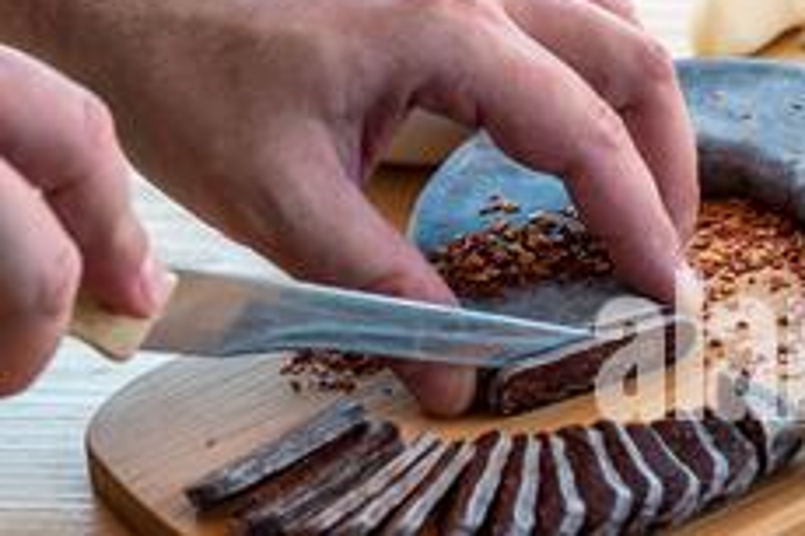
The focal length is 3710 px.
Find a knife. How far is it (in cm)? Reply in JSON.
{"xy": [316, 327], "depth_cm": 82.5}
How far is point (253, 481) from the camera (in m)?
0.833
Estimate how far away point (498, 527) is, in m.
0.810
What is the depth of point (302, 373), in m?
0.878
